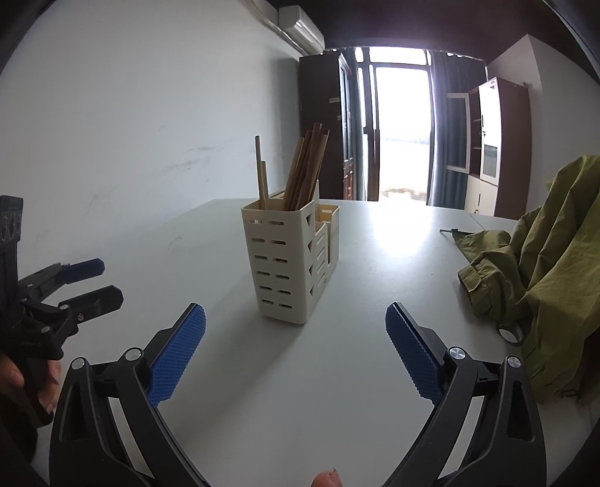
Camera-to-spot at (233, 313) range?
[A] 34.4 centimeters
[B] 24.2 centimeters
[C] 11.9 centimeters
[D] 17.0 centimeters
A
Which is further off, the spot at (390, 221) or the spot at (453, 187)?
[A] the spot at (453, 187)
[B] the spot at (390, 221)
A
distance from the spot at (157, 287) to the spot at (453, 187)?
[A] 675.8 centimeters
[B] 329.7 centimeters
B
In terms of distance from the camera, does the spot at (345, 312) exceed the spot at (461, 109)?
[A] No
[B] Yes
A
